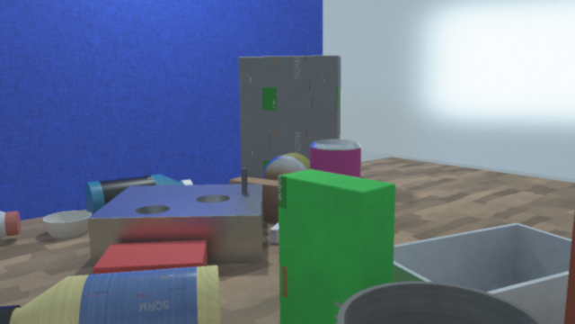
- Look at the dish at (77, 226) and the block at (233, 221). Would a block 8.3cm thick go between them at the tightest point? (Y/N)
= N.
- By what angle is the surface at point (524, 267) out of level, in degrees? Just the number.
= 90
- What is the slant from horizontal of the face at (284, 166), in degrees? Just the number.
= 90
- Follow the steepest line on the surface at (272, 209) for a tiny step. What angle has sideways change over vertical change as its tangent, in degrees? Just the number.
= 0
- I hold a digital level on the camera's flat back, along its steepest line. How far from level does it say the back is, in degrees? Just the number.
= 80
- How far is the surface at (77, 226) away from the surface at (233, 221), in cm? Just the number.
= 23.4
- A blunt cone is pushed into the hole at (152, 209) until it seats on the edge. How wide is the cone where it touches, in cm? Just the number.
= 3.8
